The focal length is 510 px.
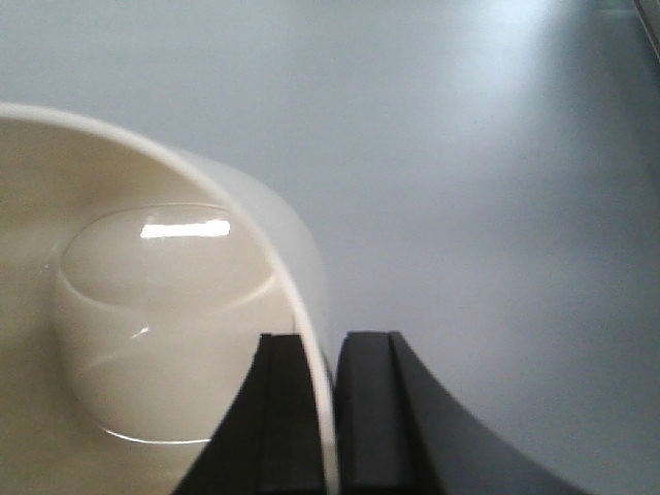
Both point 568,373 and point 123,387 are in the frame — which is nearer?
point 123,387

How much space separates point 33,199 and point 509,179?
1234 mm

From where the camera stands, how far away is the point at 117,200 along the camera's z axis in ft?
0.524

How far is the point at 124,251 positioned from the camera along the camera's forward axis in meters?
0.166

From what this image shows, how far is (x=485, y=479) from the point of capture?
6.4 centimetres

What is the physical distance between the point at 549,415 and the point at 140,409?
3.609 feet

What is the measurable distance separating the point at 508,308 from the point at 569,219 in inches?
10.64

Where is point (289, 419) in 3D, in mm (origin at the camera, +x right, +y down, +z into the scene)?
(-7, 31, 83)

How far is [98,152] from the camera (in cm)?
14.3

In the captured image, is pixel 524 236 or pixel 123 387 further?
pixel 524 236

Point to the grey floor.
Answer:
(464, 155)

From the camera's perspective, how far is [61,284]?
166 mm

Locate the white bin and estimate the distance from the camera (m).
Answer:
(155,309), 0.170 m

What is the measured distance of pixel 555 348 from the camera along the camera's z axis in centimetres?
112.2

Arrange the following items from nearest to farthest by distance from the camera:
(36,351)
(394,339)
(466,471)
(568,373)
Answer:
1. (466,471)
2. (394,339)
3. (36,351)
4. (568,373)

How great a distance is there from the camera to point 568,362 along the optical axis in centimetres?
110.8

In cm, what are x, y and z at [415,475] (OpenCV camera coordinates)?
(1.2, 3.5, 7.3)

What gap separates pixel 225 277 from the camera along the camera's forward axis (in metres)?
0.169

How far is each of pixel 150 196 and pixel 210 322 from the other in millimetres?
46
